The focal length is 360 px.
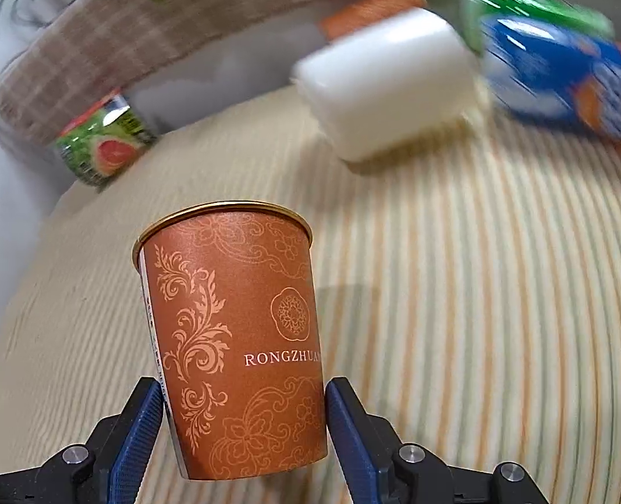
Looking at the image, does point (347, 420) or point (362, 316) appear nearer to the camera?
point (347, 420)

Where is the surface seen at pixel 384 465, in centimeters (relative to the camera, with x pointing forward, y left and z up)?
(7.0, -1.9, -4.8)

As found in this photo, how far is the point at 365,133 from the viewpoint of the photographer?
0.603 feet

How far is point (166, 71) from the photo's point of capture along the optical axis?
0.340 m

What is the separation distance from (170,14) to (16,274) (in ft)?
1.379

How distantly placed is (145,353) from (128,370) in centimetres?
1.8

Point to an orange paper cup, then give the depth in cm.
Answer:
[236, 338], 9.4 cm

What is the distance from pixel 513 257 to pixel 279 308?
0.391 feet

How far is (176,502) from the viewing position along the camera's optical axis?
0.138 m

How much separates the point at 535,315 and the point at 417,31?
5.94 inches

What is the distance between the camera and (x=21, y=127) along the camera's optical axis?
0.384 meters

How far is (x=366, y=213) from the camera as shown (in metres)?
0.197

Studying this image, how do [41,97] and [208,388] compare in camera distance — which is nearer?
[208,388]

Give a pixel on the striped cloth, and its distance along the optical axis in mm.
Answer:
(513,313), 139 mm

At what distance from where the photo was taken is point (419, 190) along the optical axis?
193 mm

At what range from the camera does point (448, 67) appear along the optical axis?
16.2cm

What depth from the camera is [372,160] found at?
218mm

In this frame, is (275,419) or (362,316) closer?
(275,419)

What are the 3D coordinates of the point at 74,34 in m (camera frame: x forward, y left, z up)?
(0.280, 0.243, 0.256)
